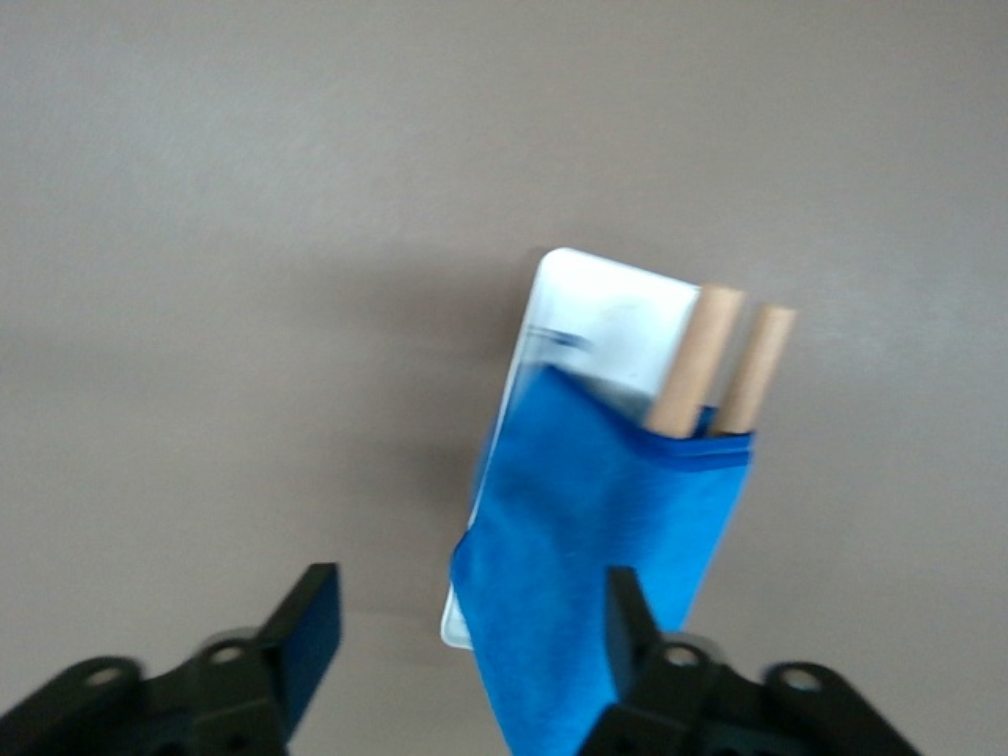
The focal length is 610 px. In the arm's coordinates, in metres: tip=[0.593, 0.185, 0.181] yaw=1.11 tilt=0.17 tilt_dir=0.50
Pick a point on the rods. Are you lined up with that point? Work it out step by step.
Rods: at (698, 358)
Going straight down, the gripper lands at: (443, 435)
Offset right in the image ≈ 0.085 m
Offset up in the image ≈ 0.060 m
Image right, in the arm's axes = (cos(yaw), sin(yaw)) = (cos(1.11), sin(1.11)) = (0.445, 0.896)
Image up, in the arm's axes = (-sin(yaw), cos(yaw)) = (-0.896, 0.445)
Move = offset right * image right + offset up * image up = 0.085 * (0.445, 0.896) + 0.060 * (-0.896, 0.445) = (-0.016, 0.103) m
Target = tip + move = (0.593, 0.185) + (-0.016, 0.103) = (0.577, 0.288) m
Length of the move = sqrt((-0.016)^2 + 0.103^2) = 0.104 m
Lined up (within 0.02 m)? 0.104 >= 0.02, so no
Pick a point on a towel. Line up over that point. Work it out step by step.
Towel: at (607, 536)
Going straight down, the gripper lands at: (443, 435)
Offset right in the image ≈ 0.056 m
Offset up in the image ≈ -0.008 m
Image right, in the arm's axes = (cos(yaw), sin(yaw)) = (cos(1.11), sin(1.11)) = (0.445, 0.896)
Image up, in the arm's axes = (-sin(yaw), cos(yaw)) = (-0.896, 0.445)
Move = offset right * image right + offset up * image up = 0.056 * (0.445, 0.896) + (-0.008) * (-0.896, 0.445) = (0.032, 0.047) m
Target = tip + move = (0.593, 0.185) + (0.032, 0.047) = (0.625, 0.232) m
Length of the move = sqrt(0.032^2 + 0.047^2) = 0.057 m
Lined up already (within 0.02 m)? 0.057 >= 0.02, so no
